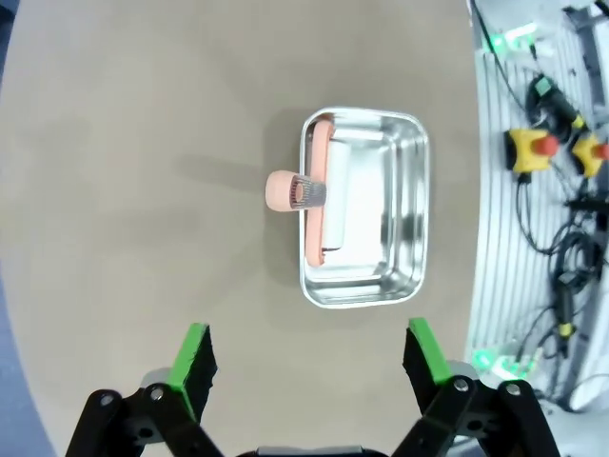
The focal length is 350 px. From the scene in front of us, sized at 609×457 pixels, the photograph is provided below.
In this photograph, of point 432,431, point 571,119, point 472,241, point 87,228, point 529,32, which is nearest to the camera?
point 432,431

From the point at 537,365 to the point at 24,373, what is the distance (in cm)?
89.4

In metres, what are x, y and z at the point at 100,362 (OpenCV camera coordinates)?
(-0.233, 0.147, 0.330)

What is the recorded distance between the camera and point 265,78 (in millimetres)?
330

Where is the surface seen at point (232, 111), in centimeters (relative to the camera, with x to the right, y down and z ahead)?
(-7.1, -12.2, 32.8)

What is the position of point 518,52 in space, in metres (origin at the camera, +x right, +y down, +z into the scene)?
(0.429, -0.362, 0.530)

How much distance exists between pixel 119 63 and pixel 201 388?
0.336 m

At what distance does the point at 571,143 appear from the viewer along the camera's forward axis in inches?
23.52

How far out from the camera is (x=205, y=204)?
33.4 cm

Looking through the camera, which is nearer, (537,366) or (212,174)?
(212,174)

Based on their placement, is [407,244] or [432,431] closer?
[432,431]

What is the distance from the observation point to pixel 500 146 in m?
0.560

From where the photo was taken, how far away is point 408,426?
1.394 feet

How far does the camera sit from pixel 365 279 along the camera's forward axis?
0.371 meters

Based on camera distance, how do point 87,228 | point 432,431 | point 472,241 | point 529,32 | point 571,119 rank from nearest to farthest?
point 432,431 → point 87,228 → point 472,241 → point 529,32 → point 571,119

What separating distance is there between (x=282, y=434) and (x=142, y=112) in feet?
1.336

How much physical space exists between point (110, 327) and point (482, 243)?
0.600 m

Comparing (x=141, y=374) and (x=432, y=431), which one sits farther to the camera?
(x=141, y=374)

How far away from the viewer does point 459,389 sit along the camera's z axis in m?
0.087

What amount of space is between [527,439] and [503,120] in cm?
64.7

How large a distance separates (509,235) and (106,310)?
67.2 cm

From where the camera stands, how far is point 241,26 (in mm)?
317

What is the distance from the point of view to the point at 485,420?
0.277 ft
